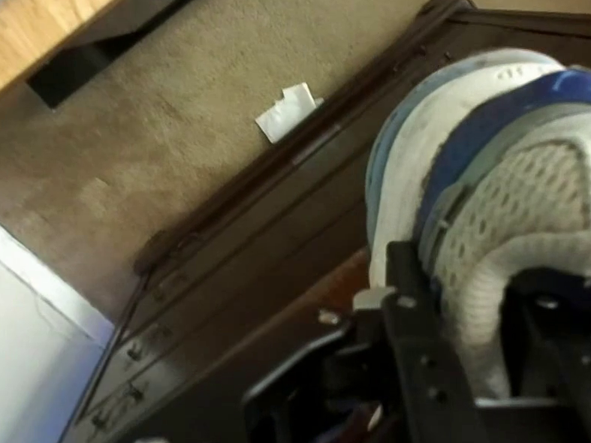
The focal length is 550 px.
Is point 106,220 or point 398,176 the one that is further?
point 106,220

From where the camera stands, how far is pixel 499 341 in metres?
0.11

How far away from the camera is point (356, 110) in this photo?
98.9cm

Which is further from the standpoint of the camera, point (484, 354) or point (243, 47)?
point (243, 47)

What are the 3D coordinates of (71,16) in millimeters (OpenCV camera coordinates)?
(-195, -180, 496)

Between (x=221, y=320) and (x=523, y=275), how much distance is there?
58.3 cm

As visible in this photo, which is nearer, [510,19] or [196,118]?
[510,19]

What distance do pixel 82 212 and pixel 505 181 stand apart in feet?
4.30

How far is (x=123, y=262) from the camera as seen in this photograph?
136.3 cm

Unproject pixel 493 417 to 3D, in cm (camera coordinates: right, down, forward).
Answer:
(3.4, 3.3, 9.3)

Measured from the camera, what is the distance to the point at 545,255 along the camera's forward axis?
102mm

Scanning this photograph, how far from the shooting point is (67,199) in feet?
4.24

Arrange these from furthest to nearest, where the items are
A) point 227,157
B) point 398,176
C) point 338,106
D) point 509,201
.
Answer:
point 227,157
point 338,106
point 398,176
point 509,201

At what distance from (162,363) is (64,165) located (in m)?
0.71

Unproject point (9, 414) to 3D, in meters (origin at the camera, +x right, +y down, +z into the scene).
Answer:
(-0.522, 0.355, 1.057)

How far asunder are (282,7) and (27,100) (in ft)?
1.88

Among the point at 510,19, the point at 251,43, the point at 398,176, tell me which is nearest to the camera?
the point at 398,176

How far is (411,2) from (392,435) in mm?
1169

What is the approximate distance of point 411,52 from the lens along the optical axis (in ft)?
3.33

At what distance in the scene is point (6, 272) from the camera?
1.28 m

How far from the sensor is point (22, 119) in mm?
1217

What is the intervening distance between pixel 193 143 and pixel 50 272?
0.48 meters

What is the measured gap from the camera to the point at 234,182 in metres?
1.17
